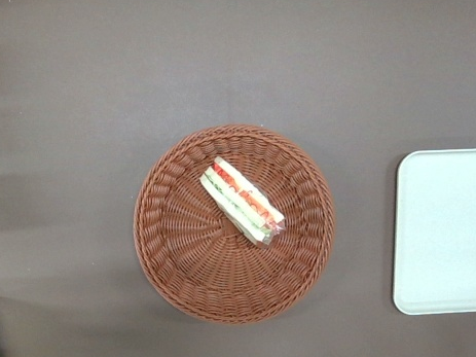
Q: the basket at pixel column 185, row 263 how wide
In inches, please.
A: approx. 11.4 inches
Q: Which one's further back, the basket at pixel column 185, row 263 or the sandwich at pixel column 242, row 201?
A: the basket
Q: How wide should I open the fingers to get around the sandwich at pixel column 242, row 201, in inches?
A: approx. 2.1 inches
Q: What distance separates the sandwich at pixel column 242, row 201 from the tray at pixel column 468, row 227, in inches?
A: approx. 15.4 inches
